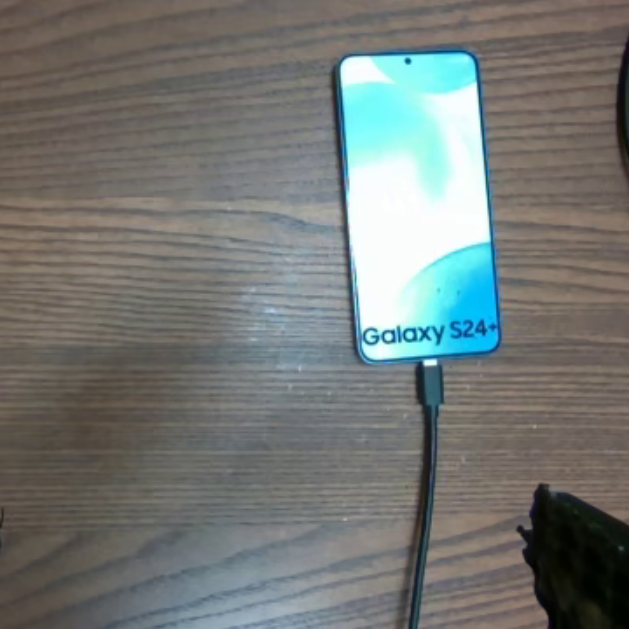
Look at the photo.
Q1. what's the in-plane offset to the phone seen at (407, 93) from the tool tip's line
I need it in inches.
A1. 2.9 right, then 1.8 up

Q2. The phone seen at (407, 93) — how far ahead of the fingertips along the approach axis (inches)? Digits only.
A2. 9.4

